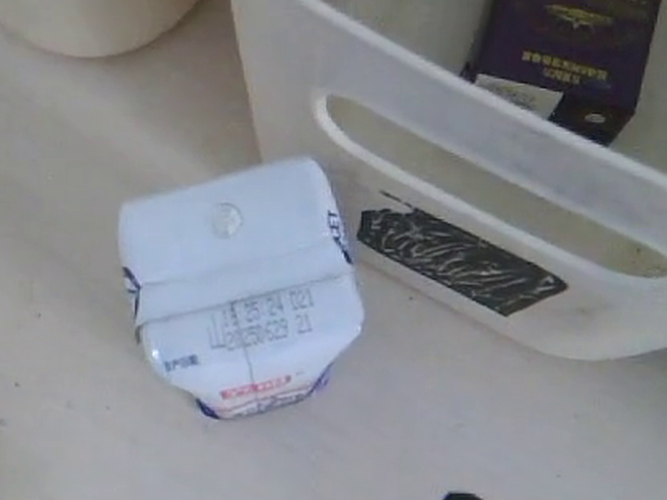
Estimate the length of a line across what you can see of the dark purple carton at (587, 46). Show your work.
Real size ≈ 5.0 cm
Edge pixels: (489, 10), (644, 68)
Apparent size = √((644 − 489)² + (68 − 10)²) = 165 px
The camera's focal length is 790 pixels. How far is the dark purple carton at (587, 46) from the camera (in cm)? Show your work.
Depth = focal length × real size ÷ apparent size = 790 × 5.0 ÷ 165 = 23.9 cm
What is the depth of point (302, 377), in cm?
18.7
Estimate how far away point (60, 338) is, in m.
0.279
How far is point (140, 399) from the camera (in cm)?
27.1
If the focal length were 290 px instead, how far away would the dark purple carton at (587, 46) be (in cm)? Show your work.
Depth = focal length × real size ÷ apparent size = 290 × 5.0 ÷ 165 = 8.8 cm
